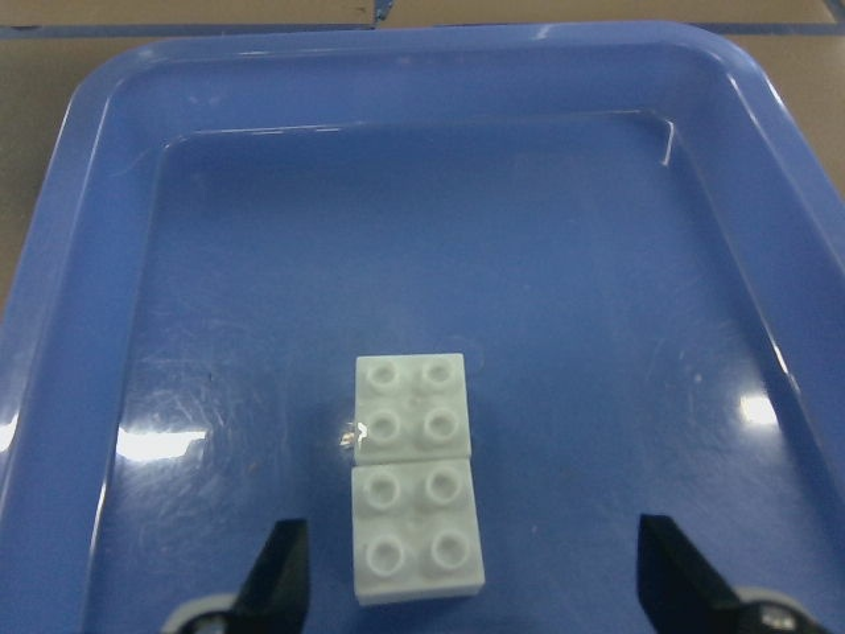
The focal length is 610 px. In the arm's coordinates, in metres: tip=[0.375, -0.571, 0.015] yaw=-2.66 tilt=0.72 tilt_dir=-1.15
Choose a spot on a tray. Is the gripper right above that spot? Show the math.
Tray: at (594, 210)
Where the gripper would land: (470, 538)
Error right in the image ≈ 0.057 m
Error up in the image ≈ 0.127 m
Image right, in the arm's axes = (cos(yaw), sin(yaw)) = (cos(-2.66), sin(-2.66)) = (-0.886, -0.463)
Image up, in the arm's axes = (-sin(yaw), cos(yaw)) = (0.463, -0.886)
Move = error right × image right + error up × image up = 0.057 × (-0.886, -0.463) + 0.127 × (0.463, -0.886) = (0.008, -0.139) m
Goal = tip + move = (0.375, -0.571) + (0.008, -0.139) = (0.383, -0.710) m
Distance to move = √(0.008² + (-0.139)²) = 0.139 m
Lined up (within 0.02 m)? 0.139 ≥ 0.02, so no
